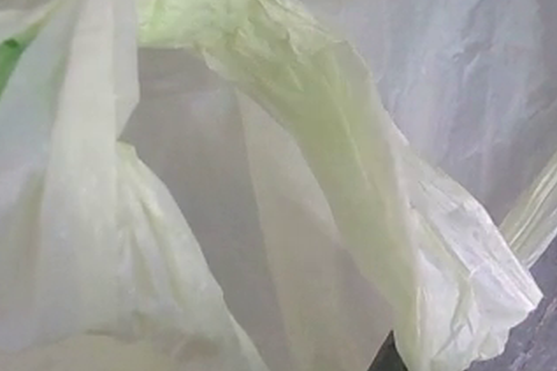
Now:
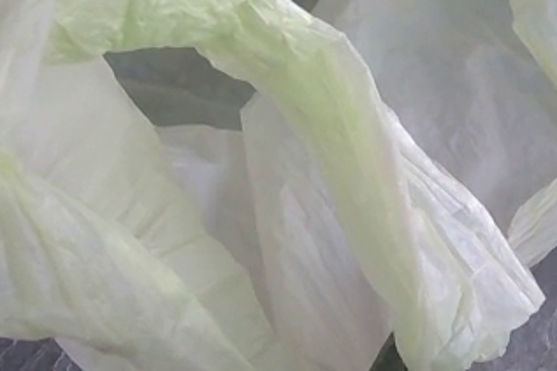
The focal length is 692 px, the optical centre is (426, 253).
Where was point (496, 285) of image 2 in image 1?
moved
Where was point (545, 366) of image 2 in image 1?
out of view
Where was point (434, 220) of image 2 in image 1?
moved
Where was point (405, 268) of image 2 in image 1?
moved
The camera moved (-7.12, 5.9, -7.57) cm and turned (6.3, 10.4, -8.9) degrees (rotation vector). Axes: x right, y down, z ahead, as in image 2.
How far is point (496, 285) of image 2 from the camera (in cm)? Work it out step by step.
In image 1: it moved, so can't triangulate
Depth by eye ≈ 12.7 cm
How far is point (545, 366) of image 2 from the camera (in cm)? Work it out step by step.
In image 1: out of view, so can't triangulate
Depth by eye ≈ 44.3 cm
